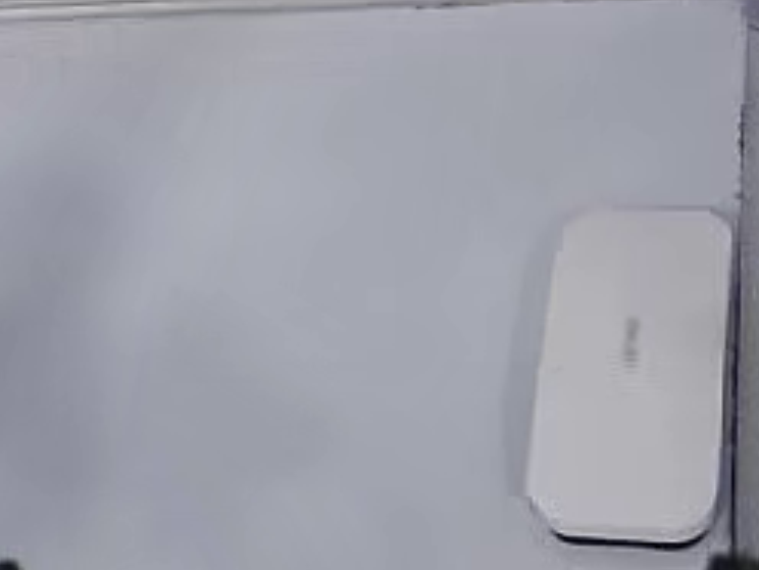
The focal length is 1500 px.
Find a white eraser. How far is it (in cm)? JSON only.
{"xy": [635, 323], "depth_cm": 50.9}
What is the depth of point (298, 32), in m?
0.674
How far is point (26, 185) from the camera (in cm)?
65.2
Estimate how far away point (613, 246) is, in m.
0.533
